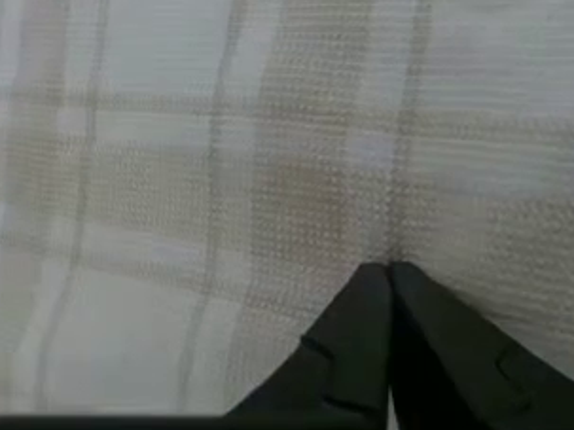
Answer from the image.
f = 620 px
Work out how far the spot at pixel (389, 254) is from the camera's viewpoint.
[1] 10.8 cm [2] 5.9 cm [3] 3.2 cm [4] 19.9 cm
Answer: 1
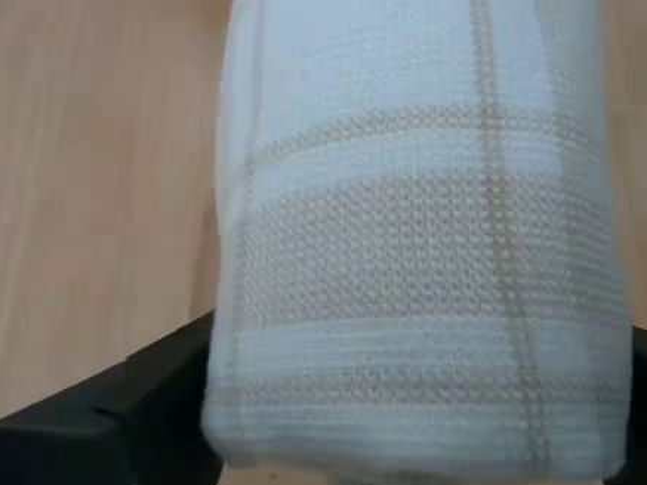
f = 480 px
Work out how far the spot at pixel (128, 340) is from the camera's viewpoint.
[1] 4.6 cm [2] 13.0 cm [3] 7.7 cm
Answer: 2
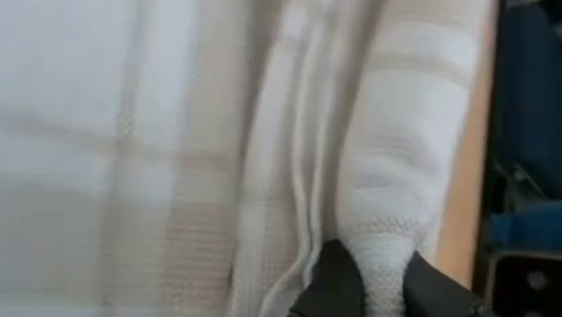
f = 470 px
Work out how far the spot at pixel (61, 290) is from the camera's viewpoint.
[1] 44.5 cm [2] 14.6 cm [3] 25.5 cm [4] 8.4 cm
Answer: 4
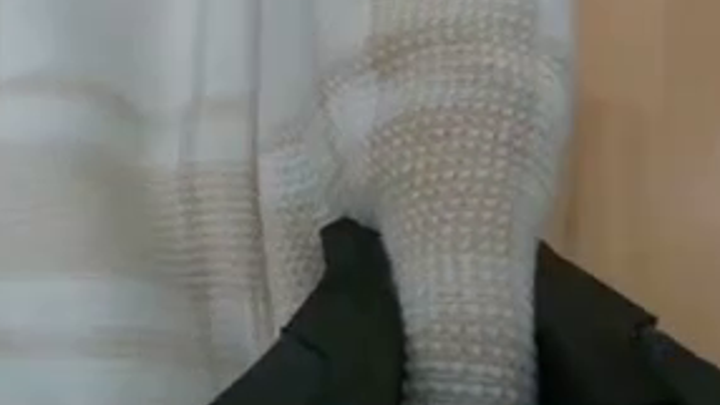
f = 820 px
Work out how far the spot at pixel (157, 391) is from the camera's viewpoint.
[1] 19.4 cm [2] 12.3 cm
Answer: 2
